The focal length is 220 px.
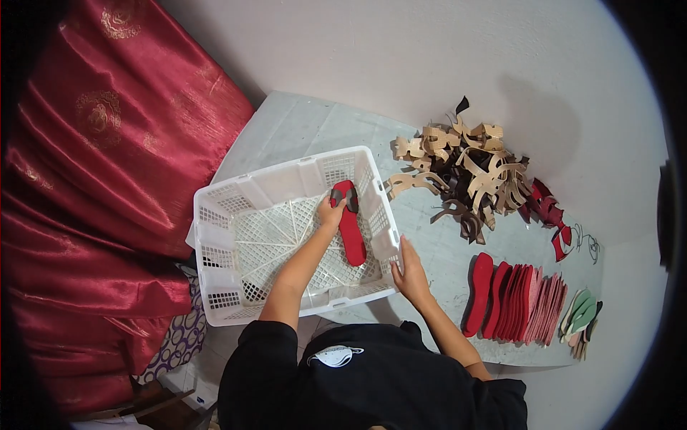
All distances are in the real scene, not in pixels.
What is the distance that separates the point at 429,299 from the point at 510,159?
0.577m

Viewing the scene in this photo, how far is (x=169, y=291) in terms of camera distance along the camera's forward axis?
2.096 ft

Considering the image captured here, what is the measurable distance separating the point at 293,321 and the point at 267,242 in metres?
0.347

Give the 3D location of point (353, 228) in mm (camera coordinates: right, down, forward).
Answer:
(42, 34, 591)

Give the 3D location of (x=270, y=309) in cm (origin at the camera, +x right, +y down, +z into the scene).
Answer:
(-10.5, 14.6, 31.5)

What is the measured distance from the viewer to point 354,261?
1.912ft

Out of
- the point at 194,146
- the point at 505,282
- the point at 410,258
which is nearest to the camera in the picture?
the point at 410,258

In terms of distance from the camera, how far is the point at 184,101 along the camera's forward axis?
1.769 ft

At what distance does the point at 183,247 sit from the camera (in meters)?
0.660

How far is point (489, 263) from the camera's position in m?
0.545

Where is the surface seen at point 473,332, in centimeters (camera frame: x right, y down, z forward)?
(41.6, 35.7, 51.2)

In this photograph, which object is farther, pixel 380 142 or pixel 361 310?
pixel 380 142

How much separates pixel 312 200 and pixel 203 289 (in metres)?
0.396

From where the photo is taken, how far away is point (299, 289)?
0.389 metres

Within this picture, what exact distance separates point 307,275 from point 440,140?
52.3cm

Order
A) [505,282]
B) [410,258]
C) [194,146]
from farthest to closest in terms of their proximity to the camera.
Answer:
[194,146]
[505,282]
[410,258]

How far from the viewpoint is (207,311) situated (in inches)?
16.45

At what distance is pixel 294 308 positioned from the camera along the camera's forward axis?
0.340m

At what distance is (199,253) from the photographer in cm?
46.0

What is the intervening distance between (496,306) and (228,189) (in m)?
0.850

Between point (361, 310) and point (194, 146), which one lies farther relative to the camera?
point (194, 146)

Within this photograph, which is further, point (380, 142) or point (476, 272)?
point (380, 142)

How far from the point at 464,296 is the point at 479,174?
0.364 metres
